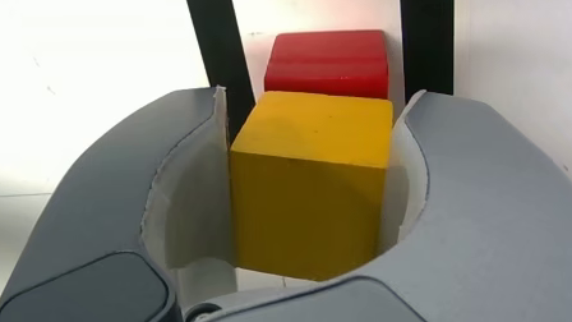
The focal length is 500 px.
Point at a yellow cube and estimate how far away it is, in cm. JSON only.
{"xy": [318, 207], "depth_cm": 11.9}
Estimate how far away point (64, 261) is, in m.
0.07
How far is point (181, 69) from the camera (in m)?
0.21
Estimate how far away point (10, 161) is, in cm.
26.6
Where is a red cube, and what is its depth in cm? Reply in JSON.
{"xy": [312, 61], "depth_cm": 16.6}
